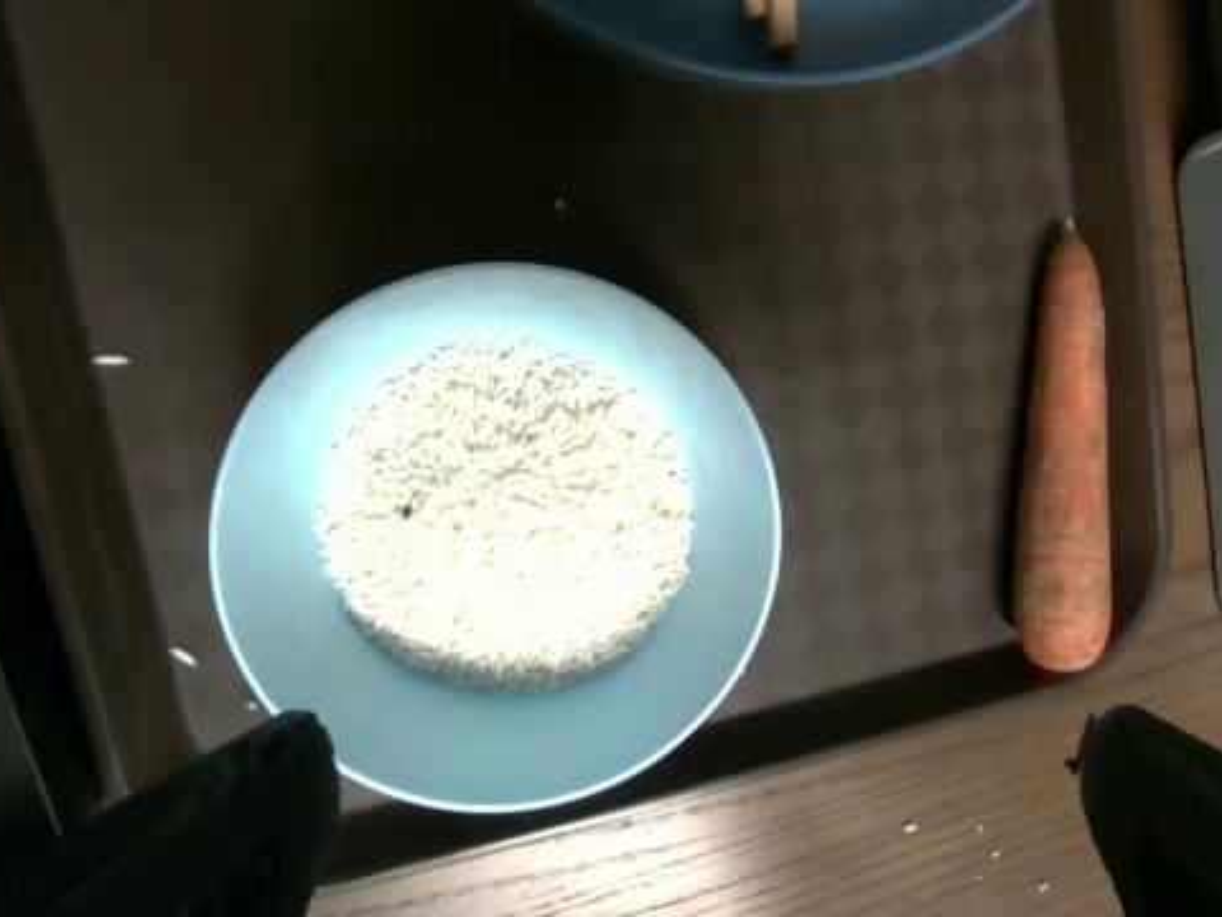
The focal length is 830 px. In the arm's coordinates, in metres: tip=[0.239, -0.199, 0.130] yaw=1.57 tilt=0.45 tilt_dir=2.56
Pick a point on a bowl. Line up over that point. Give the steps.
Bowl: at (456, 750)
Where the gripper would land: (578, 555)
Offset right in the picture ~ -0.030 m
Offset up in the picture ~ -0.042 m
Picture right, in the arm's axes = (cos(yaw), sin(yaw)) = (cos(1.57), sin(1.57)) = (0.001, 1.000)
Picture up, in the arm's axes = (-sin(yaw), cos(yaw)) = (-1.000, 0.001)
Move = offset right * picture right + offset up * picture up = -0.030 * (0.001, 1.000) + (-0.042) * (-1.000, 0.001) = (0.042, -0.030) m
Target = tip + move = (0.239, -0.199) + (0.042, -0.030) = (0.281, -0.229) m
Length of the move = sqrt(0.042**2 + (-0.030)**2) = 0.052 m
Lined up before moving (within 0.02 m)? 0.052 >= 0.02, so no
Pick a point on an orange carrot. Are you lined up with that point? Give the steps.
Orange carrot: at (1062, 533)
Where the gripper would land: (578, 555)
Offset right in the picture ~ 0.137 m
Offset up in the picture ~ 0.002 m
Picture right, in the arm's axes = (cos(yaw), sin(yaw)) = (cos(1.57), sin(1.57)) = (0.001, 1.000)
Picture up, in the arm's axes = (-sin(yaw), cos(yaw)) = (-1.000, 0.001)
Move = offset right * picture right + offset up * picture up = 0.137 * (0.001, 1.000) + 0.002 * (-1.000, 0.001) = (-0.002, 0.137) m
Target = tip + move = (0.239, -0.199) + (-0.002, 0.137) = (0.237, -0.062) m
Length of the move = sqrt((-0.002)**2 + 0.137**2) = 0.137 m
Lined up (within 0.02 m)? 0.137 >= 0.02, so no
